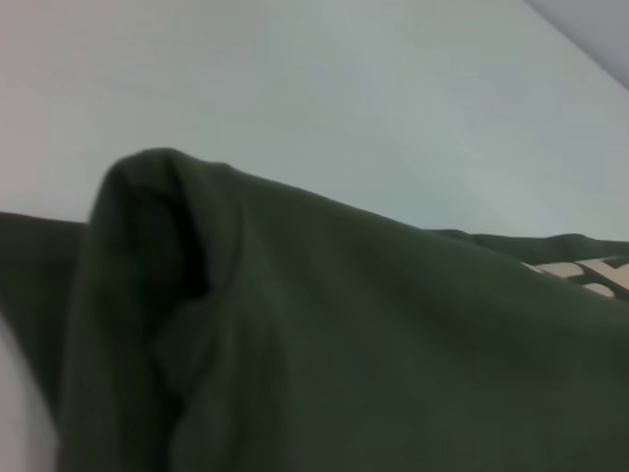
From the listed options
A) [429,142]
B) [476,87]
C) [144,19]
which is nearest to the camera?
[144,19]

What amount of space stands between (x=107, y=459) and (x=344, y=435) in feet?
0.211

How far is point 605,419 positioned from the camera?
0.314m

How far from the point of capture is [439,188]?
45.3cm

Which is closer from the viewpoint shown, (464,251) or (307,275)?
(307,275)

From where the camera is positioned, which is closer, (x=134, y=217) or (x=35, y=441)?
(x=35, y=441)

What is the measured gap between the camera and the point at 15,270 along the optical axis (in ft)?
0.763

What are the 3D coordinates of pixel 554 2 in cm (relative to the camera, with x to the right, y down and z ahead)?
(29.8, -29.1, 103.9)

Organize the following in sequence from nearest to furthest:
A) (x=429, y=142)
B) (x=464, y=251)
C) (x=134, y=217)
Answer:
(x=134, y=217) < (x=464, y=251) < (x=429, y=142)

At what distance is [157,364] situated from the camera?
0.207 metres

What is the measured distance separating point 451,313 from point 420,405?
0.041 metres

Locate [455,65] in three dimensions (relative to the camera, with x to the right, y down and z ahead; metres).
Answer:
(0.113, -0.138, 0.667)

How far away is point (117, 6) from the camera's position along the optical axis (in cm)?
42.8

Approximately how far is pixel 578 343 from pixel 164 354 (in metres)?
0.182

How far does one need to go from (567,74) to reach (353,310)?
68.7cm

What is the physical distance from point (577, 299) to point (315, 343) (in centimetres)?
15.0

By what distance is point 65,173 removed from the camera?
0.290 m

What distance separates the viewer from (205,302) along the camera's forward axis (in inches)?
7.99

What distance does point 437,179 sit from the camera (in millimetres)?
463

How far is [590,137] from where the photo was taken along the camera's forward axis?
698 mm

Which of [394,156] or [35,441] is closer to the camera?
[35,441]

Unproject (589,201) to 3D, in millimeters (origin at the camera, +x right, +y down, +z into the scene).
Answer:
(187, -23, 564)

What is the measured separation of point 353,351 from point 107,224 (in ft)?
0.260
